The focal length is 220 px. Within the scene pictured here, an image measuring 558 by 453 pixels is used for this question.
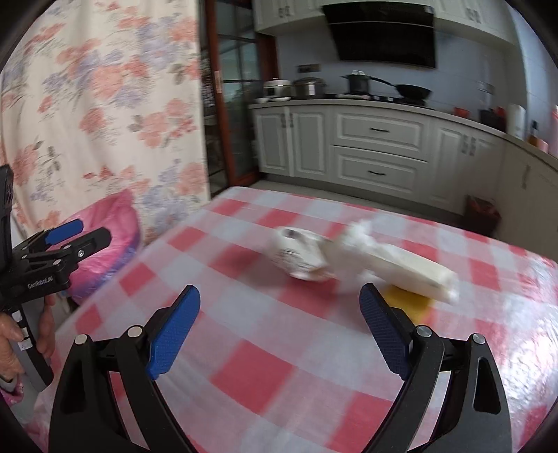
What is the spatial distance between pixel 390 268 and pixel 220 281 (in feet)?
0.63

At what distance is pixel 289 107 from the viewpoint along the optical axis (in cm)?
155.5

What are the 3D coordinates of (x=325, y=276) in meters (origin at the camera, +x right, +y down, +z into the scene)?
(0.044, 0.045, 0.206)

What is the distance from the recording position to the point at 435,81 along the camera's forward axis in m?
1.10

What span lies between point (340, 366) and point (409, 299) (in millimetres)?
87

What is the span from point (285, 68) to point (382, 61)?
3.513ft

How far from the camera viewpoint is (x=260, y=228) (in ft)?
1.12

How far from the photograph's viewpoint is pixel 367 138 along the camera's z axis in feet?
4.43

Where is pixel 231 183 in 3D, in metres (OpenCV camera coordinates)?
(-0.473, -0.453, 2.013)

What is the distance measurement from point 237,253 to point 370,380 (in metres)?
0.23

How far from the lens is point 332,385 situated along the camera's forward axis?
0.14m

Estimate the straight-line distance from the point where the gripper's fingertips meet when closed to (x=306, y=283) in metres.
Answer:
0.12

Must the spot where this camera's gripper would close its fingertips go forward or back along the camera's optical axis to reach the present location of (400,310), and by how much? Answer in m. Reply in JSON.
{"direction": "back", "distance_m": 0.048}

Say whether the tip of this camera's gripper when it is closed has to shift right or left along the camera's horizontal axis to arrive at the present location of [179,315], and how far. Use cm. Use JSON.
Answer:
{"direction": "left", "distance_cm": 4.7}

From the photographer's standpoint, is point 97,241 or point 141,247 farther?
point 141,247

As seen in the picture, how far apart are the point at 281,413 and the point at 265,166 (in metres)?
2.07

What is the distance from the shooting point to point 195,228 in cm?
36.4

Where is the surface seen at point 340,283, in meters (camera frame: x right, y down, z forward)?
(0.068, 0.060, 0.232)

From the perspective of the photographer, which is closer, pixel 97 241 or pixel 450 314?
pixel 97 241

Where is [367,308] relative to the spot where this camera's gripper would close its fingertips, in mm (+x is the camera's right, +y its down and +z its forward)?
(44, 4, -30)

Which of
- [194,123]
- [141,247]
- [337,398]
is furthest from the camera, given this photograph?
[194,123]

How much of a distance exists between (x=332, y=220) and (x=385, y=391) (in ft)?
0.86

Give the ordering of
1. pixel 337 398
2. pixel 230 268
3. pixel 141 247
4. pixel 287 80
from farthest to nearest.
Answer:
pixel 287 80 > pixel 141 247 > pixel 230 268 > pixel 337 398

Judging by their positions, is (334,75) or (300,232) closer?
(300,232)

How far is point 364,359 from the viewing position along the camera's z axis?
0.505 ft

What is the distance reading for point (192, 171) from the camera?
669 millimetres

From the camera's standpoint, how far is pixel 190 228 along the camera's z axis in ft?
1.20
